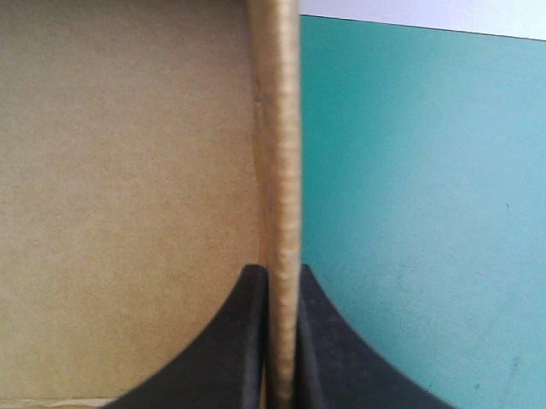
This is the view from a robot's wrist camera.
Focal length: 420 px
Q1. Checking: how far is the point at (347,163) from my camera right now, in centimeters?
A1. approx. 49 cm

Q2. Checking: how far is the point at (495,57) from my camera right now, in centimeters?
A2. approx. 49 cm

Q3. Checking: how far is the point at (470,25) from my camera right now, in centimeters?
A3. approx. 51 cm

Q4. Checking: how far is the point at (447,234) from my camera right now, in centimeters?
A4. approx. 43 cm

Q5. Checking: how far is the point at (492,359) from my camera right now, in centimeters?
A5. approx. 38 cm

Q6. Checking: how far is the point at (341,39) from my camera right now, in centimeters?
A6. approx. 57 cm

